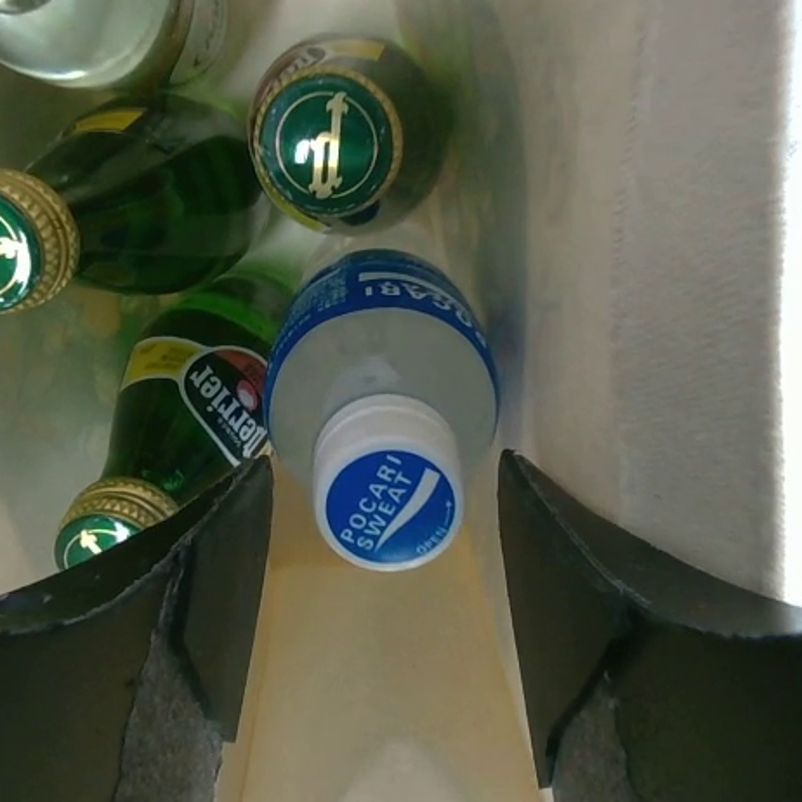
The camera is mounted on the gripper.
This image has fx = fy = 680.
[request] If they were exactly equal in size, which would fill more of the frame: the gold-capped bottle at column 143, row 202 or the green bottle cap at column 328, row 132?
[reply] The green bottle cap.
[request] Turned upside down by a half turn, would the image show the gold-capped bottle at column 143, row 202 in its left half?
[reply] No.
[request] Suppose a depth sensor read the gold-capped bottle at column 143, row 202 as exactly as far away as the green bottle cap at column 328, row 132, and the reading for the green bottle cap at column 328, row 132 was accurate. Was the reading for the gold-capped bottle at column 143, row 202 too low or too high?
[reply] Too low.
[request] Suppose I flip the picture like a mirror. Where does the gold-capped bottle at column 143, row 202 land relative to the green bottle cap at column 328, row 132: left or right?
[reply] Right.
